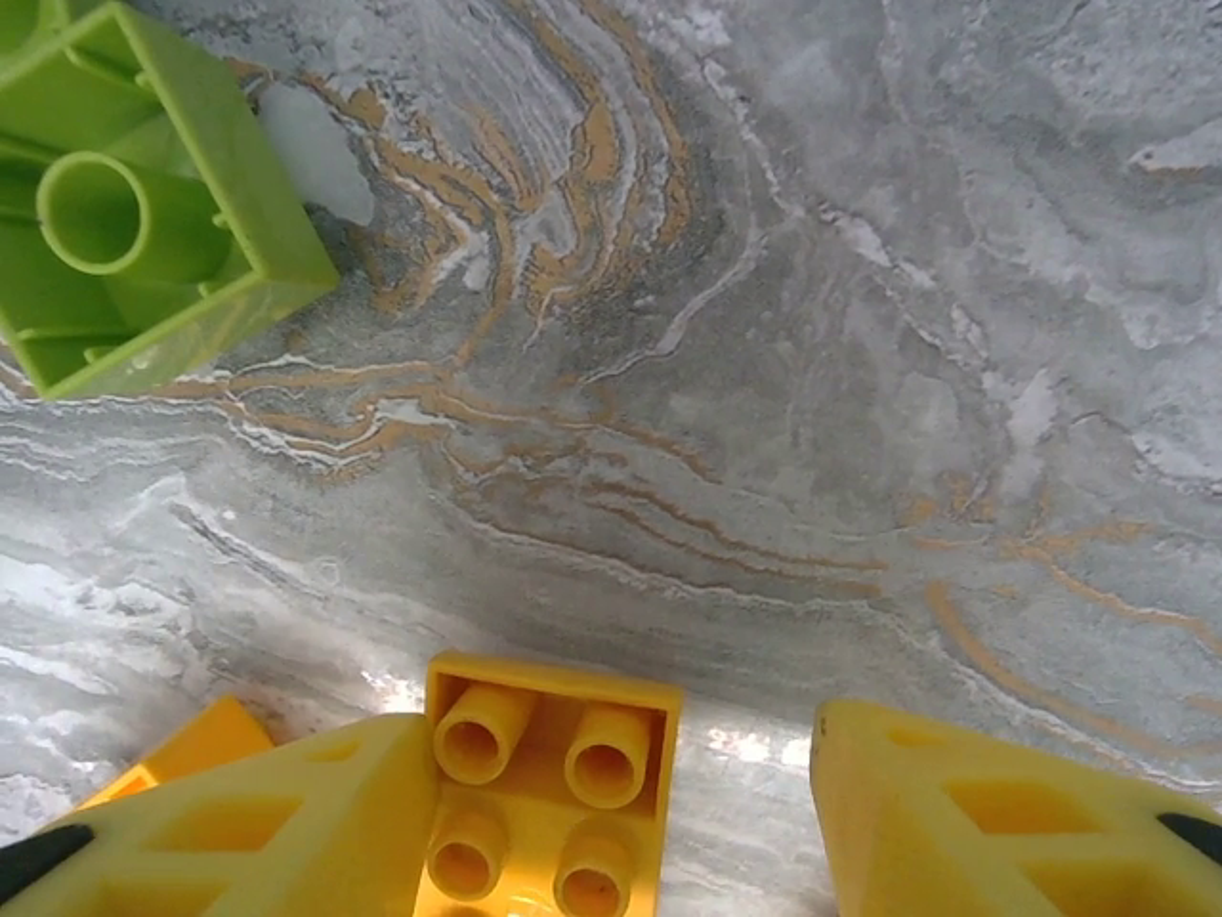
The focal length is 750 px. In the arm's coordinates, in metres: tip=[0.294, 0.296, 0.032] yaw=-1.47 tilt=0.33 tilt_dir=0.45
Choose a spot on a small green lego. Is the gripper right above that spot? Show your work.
Small green lego: at (159, 239)
Spot straight below the gripper: (622, 741)
Error right in the image ≈ -0.051 m
Error up in the image ≈ 0.061 m
Image right, in the arm's axes = (cos(yaw), sin(yaw)) = (cos(-1.47), sin(-1.47)) = (0.101, -0.995)
Image up, in the arm's axes = (-sin(yaw), cos(yaw)) = (0.995, 0.101)
Move = error right × image right + error up × image up = -0.051 × (0.101, -0.995) + 0.061 × (0.995, 0.101) = (0.056, 0.057) m
Target = tip + move = (0.294, 0.296) + (0.056, 0.057) = (0.350, 0.353) m
Distance to move = √(0.056² + 0.057²) = 0.080 m
Lined up (within 0.02 m)? 0.080 ≥ 0.02, so no
